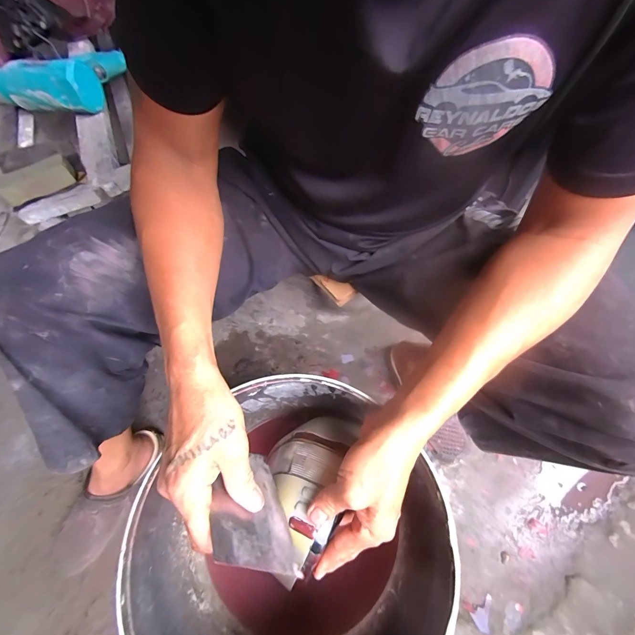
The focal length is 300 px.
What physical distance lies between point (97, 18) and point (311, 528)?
1.11 m

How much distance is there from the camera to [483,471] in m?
0.62

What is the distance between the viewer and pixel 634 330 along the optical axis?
10.49 inches

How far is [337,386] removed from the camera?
33.8cm

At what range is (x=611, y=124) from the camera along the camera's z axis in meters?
0.20

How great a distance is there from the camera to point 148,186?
28.7cm

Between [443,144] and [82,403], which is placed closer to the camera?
[443,144]

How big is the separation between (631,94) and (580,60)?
0.04 m

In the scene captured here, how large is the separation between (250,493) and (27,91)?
29.43 inches

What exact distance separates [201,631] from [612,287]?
21.65 inches

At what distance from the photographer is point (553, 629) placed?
0.49 metres

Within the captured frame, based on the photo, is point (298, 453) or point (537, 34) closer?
point (537, 34)

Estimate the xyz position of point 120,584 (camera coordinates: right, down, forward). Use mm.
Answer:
(-173, 235, 252)

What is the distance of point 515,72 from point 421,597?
44.0 cm

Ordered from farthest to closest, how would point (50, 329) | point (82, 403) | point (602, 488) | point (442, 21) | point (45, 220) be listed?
point (602, 488) → point (45, 220) → point (82, 403) → point (50, 329) → point (442, 21)

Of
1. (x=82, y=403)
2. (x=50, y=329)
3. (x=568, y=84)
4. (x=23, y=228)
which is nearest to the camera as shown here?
(x=568, y=84)

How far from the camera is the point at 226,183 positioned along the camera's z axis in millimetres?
406

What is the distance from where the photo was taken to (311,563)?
0.907 ft

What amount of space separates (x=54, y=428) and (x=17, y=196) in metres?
0.34

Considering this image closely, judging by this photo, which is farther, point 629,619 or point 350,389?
point 629,619

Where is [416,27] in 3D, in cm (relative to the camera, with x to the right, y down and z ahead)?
(5.7, -16.6, 18.1)

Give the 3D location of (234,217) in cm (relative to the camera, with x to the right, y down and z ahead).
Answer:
(-11.4, -13.4, 41.2)

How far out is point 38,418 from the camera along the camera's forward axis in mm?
343
